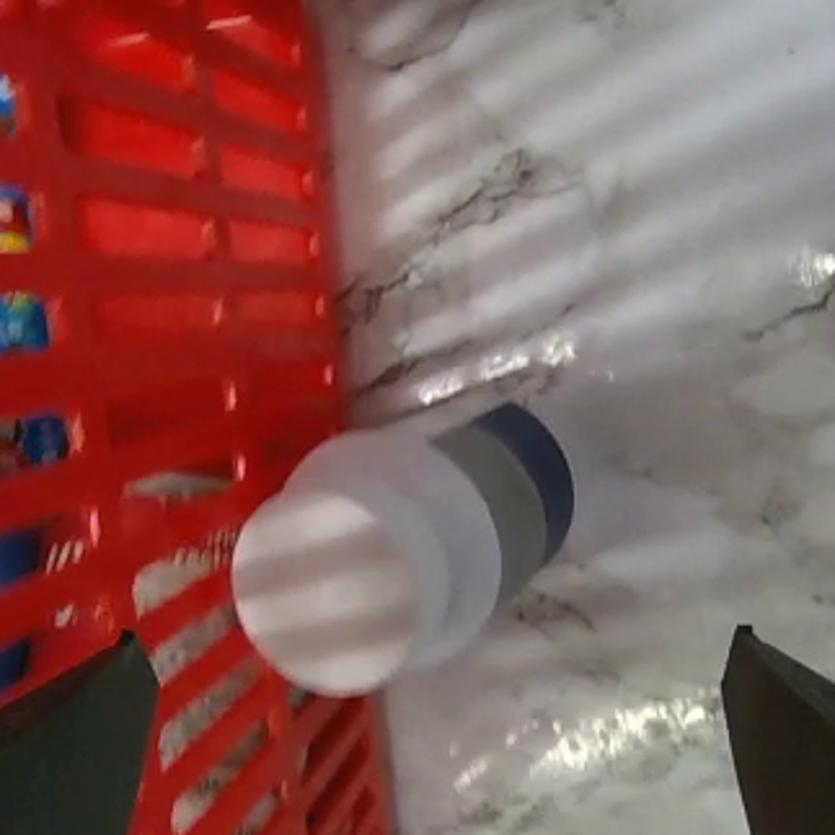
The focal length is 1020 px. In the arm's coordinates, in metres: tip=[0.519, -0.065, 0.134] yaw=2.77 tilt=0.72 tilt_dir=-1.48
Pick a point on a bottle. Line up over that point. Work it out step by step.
Bottle: pixel (399, 536)
Going straight down, the gripper lands at: (621, 505)
Gap right in the picture: about -0.018 m
Gap up in the picture: about 0.011 m (measured parallel to the ground, though from here the point appears below the landing spot)
Picture right, in the arm's axes = (cos(yaw), sin(yaw)) = (cos(2.77), sin(2.77)) = (-0.932, 0.363)
Picture up, in the arm's axes = (-sin(yaw), cos(yaw)) = (-0.363, -0.932)
Move = gap right * picture right + gap up * picture up = -0.018 * (-0.932, 0.363) + 0.011 * (-0.363, -0.932) = (0.013, -0.017) m
Target = tip + move = (0.519, -0.065) + (0.013, -0.017) = (0.532, -0.082) m
Distance to move = sqrt(0.013^2 + (-0.017)^2) = 0.021 m
Lined up before the move (within 0.02 m)? 0.021 >= 0.02, so no
